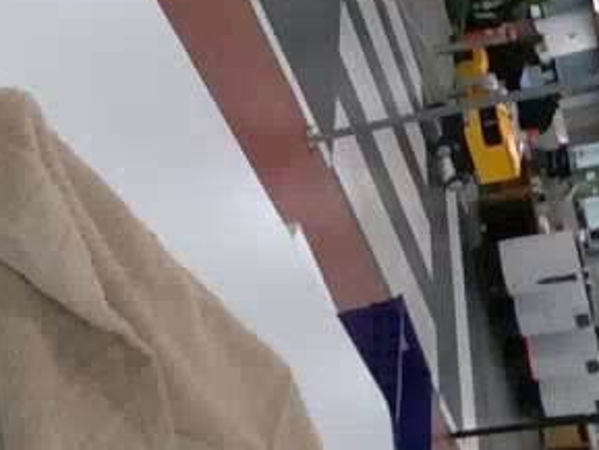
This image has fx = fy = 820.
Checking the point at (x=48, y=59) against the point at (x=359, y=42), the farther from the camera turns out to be the point at (x=359, y=42).
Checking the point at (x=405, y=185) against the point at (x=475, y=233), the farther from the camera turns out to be the point at (x=475, y=233).
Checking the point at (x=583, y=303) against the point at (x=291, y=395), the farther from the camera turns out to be the point at (x=583, y=303).
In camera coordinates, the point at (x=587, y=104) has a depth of 9.96 metres.
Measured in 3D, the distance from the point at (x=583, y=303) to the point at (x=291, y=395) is 8.82 metres.
